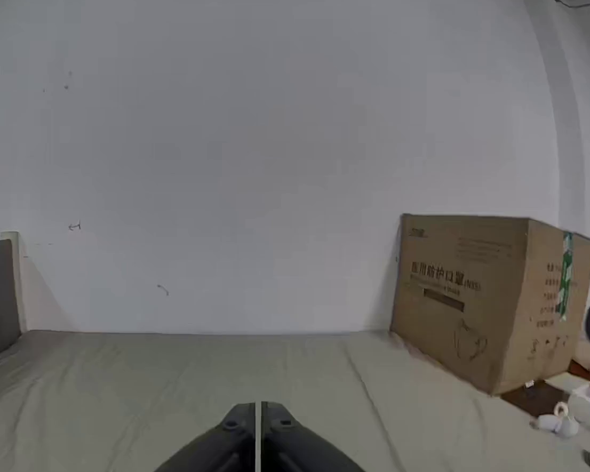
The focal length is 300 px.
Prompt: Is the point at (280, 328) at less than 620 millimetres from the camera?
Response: no

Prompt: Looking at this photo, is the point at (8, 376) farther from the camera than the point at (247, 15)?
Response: no

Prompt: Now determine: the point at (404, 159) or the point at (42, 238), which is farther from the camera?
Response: the point at (404, 159)

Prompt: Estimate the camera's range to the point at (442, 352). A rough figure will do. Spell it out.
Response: nine hundred eleven millimetres

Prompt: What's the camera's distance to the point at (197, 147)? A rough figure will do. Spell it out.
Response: nine hundred ninety-six millimetres

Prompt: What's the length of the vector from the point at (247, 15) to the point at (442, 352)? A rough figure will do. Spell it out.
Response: one thousand four hundred thirty-eight millimetres

